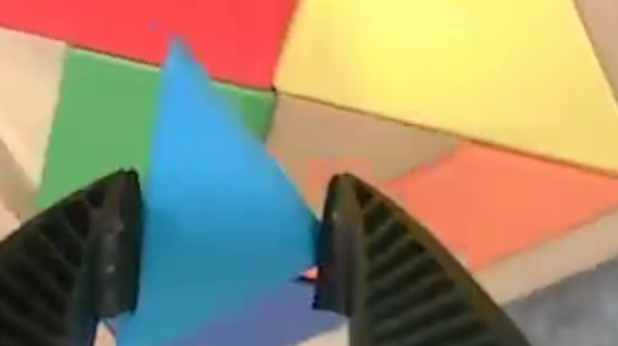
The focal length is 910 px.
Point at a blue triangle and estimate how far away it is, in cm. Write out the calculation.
Location: (233, 231)
Edges: (144, 204), (315, 235)
Span in the image = √((315 − 144)² + (235 − 204)²) = 174 px
Actual span ≈ 2.3 cm
Distance = focal length × actual span / span in the image = 910 × 2.3 / 174 = 12.0 cm
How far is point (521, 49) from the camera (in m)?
0.150
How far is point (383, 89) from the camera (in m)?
0.153
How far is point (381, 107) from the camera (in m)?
0.154
